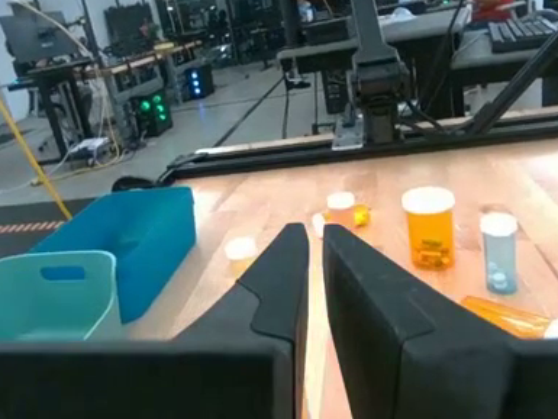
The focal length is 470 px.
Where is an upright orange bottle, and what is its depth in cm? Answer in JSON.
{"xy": [429, 226], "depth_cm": 41.2}
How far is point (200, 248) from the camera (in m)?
0.557
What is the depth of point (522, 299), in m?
0.368
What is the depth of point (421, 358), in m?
0.053
